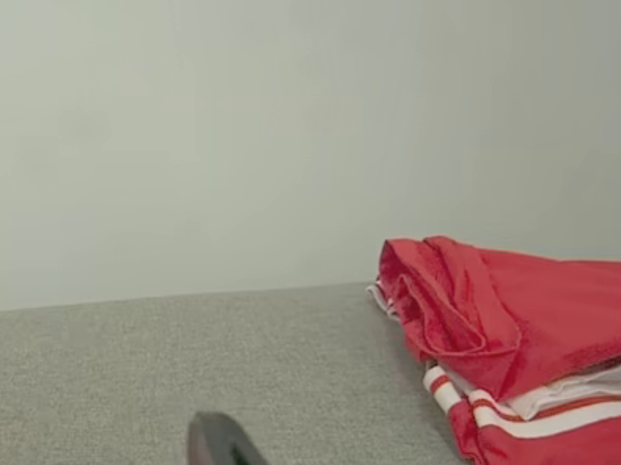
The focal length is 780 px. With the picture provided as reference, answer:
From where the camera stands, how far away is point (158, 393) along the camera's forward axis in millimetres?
351

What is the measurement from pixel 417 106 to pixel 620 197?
0.569ft

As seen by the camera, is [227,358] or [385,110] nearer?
[227,358]

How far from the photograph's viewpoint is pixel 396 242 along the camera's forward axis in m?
0.442

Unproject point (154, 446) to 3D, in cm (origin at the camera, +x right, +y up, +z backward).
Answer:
(-6.0, -8.5, -30.9)

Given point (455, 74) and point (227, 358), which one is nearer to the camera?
point (227, 358)

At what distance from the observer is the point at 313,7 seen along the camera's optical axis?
0.611 metres

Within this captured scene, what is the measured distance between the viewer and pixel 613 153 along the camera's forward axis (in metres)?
0.684

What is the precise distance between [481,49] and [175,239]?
249 millimetres

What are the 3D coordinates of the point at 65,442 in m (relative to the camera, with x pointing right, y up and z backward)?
(-0.098, -0.084, -0.307)

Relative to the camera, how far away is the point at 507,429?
1.048 feet

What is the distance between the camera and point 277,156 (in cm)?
63.3

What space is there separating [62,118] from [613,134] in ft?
1.323

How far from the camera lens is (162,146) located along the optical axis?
612mm

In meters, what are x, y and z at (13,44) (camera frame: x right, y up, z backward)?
(-0.212, 0.141, -0.571)

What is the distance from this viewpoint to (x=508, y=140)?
66.5 cm

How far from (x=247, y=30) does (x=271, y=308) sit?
23.4 centimetres

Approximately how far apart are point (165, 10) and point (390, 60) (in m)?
0.163

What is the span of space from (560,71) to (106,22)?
323 millimetres

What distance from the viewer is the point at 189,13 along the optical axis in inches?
23.35
